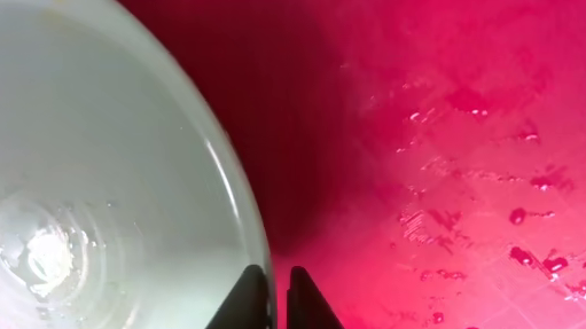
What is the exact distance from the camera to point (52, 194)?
0.117 meters

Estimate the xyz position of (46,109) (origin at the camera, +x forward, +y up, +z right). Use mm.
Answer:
(110, 17, -76)

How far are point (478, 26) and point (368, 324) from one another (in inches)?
3.33

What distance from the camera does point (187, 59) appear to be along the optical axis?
0.102 meters

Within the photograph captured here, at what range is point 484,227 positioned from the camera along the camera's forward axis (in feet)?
0.319

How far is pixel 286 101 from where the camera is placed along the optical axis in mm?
100

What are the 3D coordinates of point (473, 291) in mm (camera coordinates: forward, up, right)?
(102, -34, 48)

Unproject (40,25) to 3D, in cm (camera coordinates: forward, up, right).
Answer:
(10.2, 4.0, -7.3)

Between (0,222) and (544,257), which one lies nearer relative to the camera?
(544,257)

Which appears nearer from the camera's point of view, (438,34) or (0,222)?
(438,34)

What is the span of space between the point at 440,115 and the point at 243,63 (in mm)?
52

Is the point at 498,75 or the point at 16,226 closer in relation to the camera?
the point at 498,75

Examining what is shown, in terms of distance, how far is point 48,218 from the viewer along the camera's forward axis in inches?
4.72

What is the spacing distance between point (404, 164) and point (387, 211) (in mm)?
14

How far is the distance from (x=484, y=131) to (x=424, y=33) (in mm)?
28

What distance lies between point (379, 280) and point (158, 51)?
0.291ft

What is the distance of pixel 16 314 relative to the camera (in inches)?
5.15

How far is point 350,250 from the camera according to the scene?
106 millimetres

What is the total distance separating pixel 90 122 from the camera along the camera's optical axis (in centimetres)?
10.8

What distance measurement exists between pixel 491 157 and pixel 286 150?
0.051 metres

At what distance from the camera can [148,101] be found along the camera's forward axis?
0.335ft
